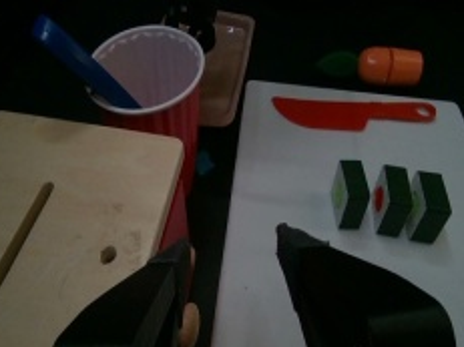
**Question:** If a tool must reach the blue knife @ (81, 59) from the side facing the orange toy, is that right or left, from the camera's view?
**Answer:** Right.

**Question:** If the camera pans left, does the red knife @ (352, 115) leave the frame earlier or later than whatever is at the centre right now?
**Answer:** Earlier.

**Question:** If the blue knife @ (81, 59) were nudged toward the picture's centre line, which way would it travel, right or left?
**Answer:** Right.

